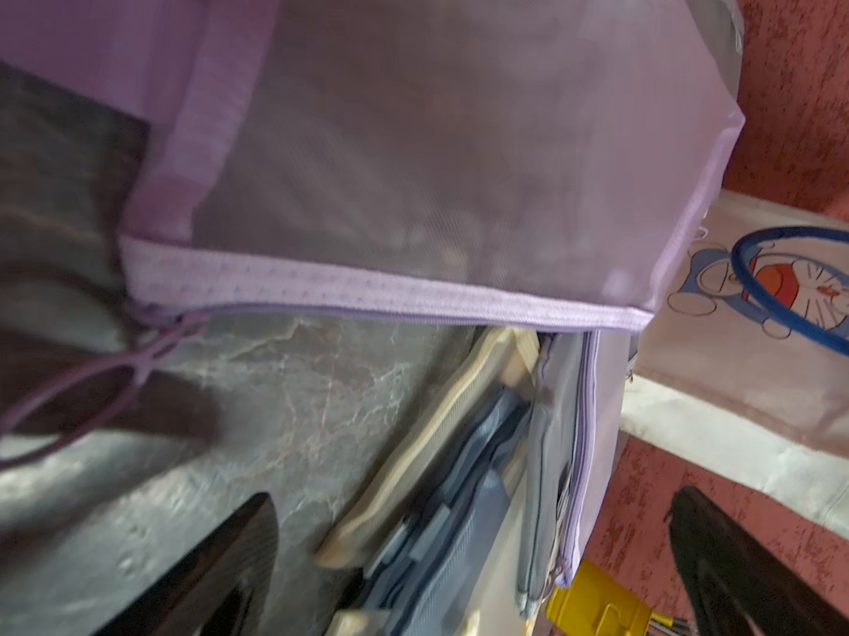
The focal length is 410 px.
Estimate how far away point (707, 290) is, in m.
0.455
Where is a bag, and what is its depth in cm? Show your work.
Location: (794, 336)
Opposite edges: (761, 489), (837, 222)
Size in pixels = √((837 - 761)² + (489 - 222)²) = 278 px
Actual size ≈ 28.4 cm
Distance = focal length × actual size / size in pixels = 410 × 28.4 / 278 = 41.9 cm
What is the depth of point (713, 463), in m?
0.447
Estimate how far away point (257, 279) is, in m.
0.082
